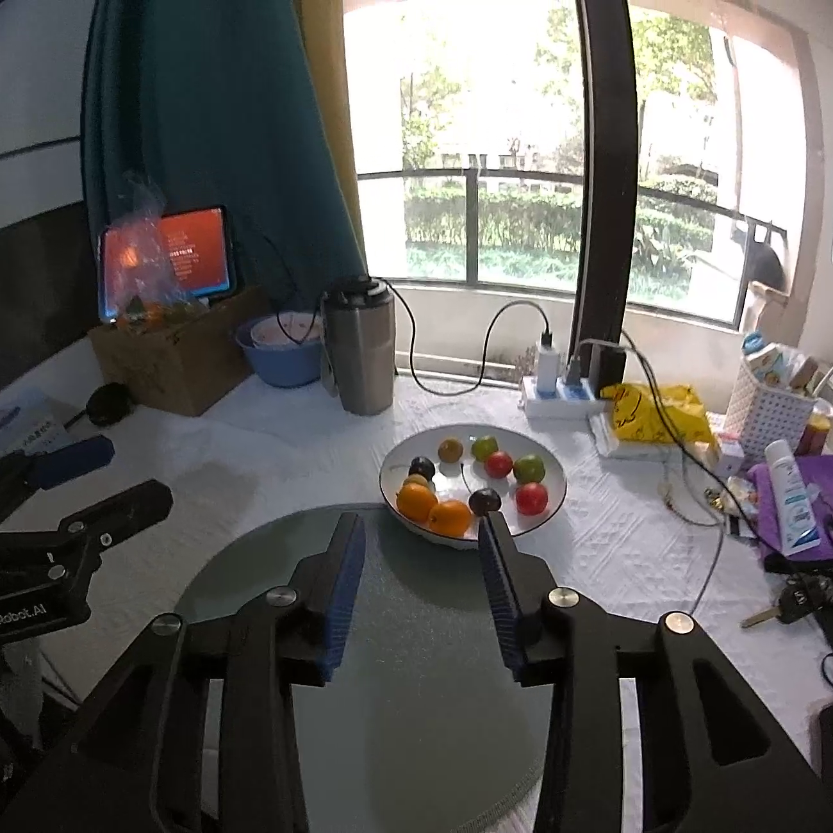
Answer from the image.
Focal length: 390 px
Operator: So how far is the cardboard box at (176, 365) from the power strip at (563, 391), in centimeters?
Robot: 53 centimeters
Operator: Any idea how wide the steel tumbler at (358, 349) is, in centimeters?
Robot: 9 centimeters
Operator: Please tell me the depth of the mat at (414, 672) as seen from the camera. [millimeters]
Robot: 231 millimeters
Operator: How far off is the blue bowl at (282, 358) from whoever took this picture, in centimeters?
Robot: 53 centimeters
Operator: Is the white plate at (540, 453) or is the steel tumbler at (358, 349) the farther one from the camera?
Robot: The steel tumbler
